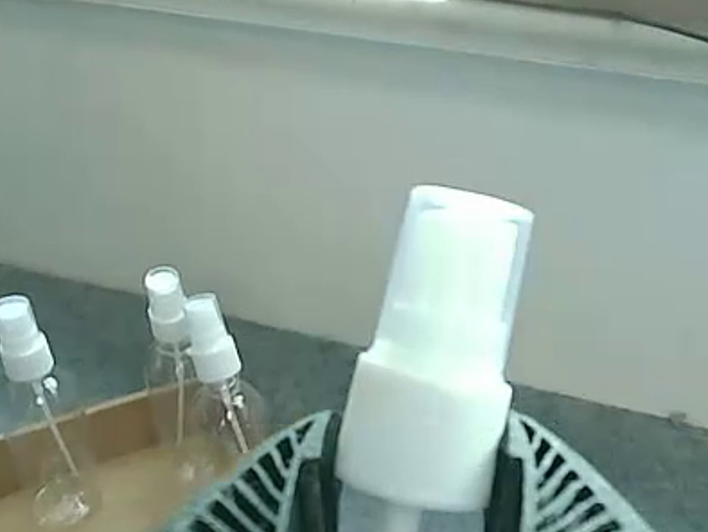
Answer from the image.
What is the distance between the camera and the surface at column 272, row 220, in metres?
around 0.595 m
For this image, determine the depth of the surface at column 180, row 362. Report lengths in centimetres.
around 46.0 cm
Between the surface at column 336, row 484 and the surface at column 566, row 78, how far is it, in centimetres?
around 38.3 cm
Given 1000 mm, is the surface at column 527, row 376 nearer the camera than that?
yes
